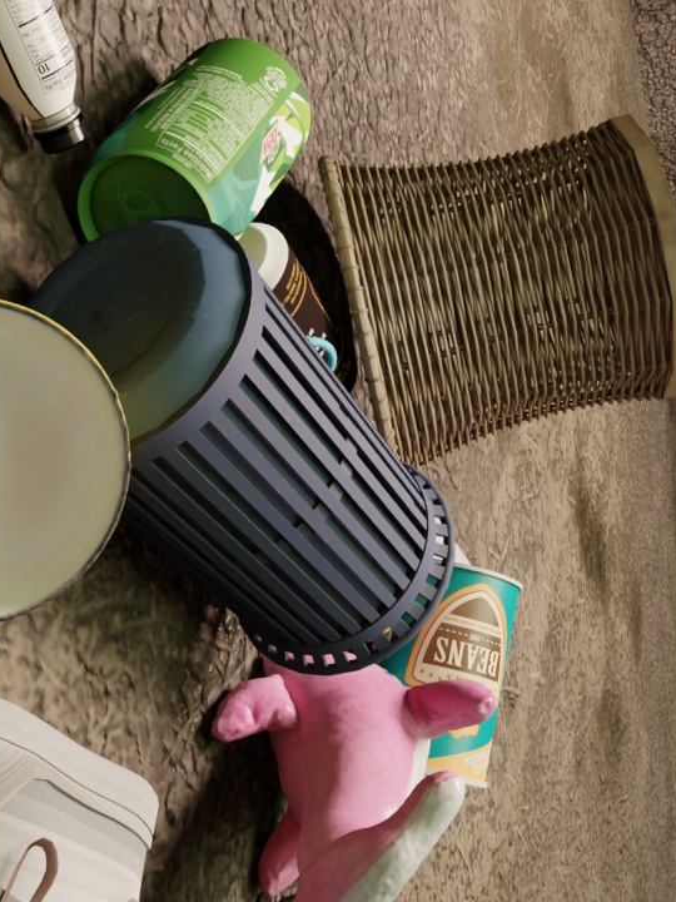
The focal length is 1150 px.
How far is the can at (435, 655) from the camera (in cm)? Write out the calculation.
Opposite edges: (463, 562), (425, 773)
Actual span ≈ 15.4 cm
Span in the image = √((463 - 425)² + (773 - 562)²) = 214 px
Depth = focal length × actual span / span in the image = 1150 × 15.4 / 214 = 82.8 cm
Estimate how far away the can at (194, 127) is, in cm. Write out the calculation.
Opposite edges: (275, 50), (86, 241)
Actual span ≈ 14.2 cm
Span in the image = √((275 - 86)² + (241 - 50)²) = 269 px
Depth = focal length × actual span / span in the image = 1150 × 14.2 / 269 = 60.7 cm
